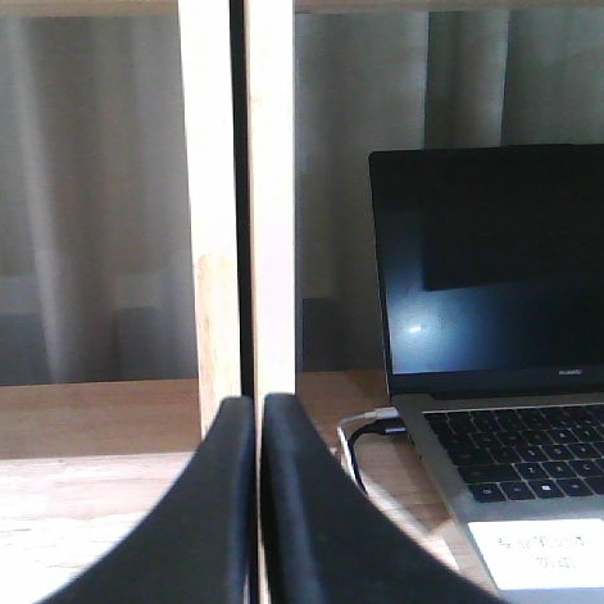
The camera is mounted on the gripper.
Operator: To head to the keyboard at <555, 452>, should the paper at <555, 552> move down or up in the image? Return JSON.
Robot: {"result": "up"}
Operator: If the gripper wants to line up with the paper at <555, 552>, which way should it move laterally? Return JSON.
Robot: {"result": "right"}
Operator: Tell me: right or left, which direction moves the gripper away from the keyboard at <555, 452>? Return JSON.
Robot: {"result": "left"}
